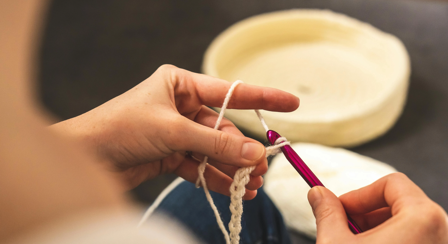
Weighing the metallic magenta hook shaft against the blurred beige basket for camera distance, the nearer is the metallic magenta hook shaft.
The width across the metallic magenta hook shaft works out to 7 mm.
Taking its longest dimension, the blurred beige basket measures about 307 mm.
